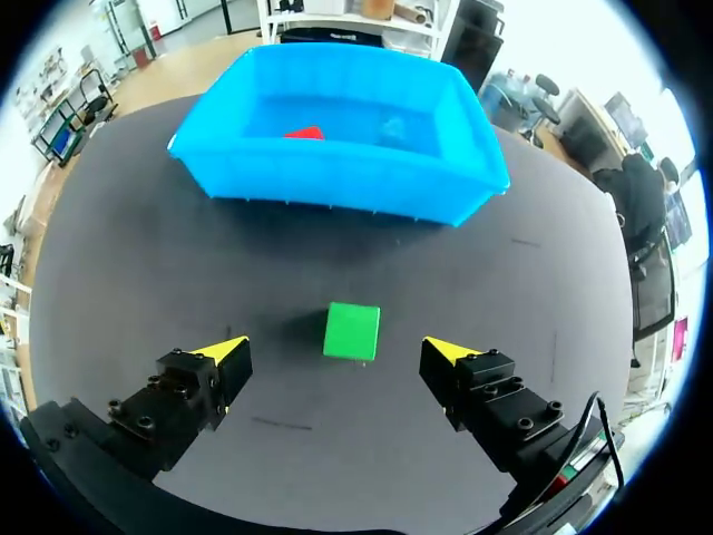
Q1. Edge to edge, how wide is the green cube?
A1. 0.028m

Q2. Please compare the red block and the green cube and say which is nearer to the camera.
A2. the green cube

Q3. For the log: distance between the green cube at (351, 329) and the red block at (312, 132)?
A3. 0.145m

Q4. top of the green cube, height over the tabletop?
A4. 0.028m

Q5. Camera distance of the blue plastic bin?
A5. 0.210m

